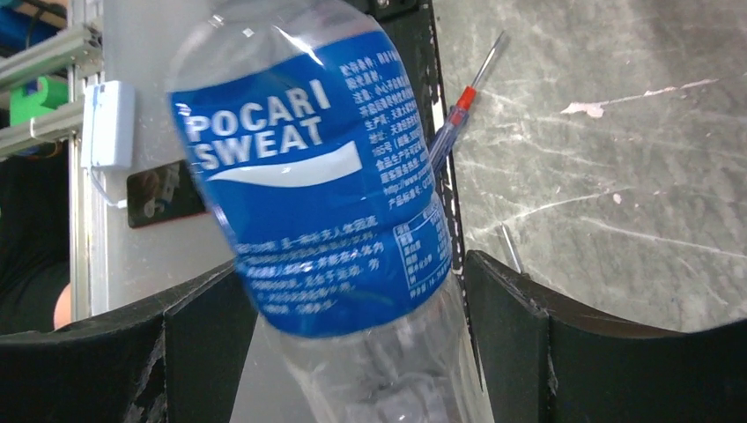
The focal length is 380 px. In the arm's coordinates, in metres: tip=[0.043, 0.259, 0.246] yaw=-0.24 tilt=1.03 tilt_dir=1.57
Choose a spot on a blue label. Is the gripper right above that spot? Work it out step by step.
Blue label: pixel (302, 134)
Going straight down, the gripper lands at: (365, 257)
Offset right in the picture ~ 0.015 m (as if seen from straight overhead; perspective puts the point's pixel left of the landing spot)
Offset up in the picture ~ 0.027 m
Picture right, in the arm's axes = (cos(yaw), sin(yaw)) = (cos(-0.24), sin(-0.24)) = (0.971, -0.238)
Picture up, in the arm's axes = (-sin(yaw), cos(yaw)) = (0.238, 0.971)
Move = offset right * picture right + offset up * picture up = 0.015 * (0.971, -0.238) + 0.027 * (0.238, 0.971) = (0.021, 0.023) m
Target = tip + move = (0.043, 0.259) + (0.021, 0.023) = (0.064, 0.282) m
Length of the move = sqrt(0.021**2 + 0.023**2) = 0.031 m
Lined up (within 0.02 m)? 0.031 >= 0.02, so no
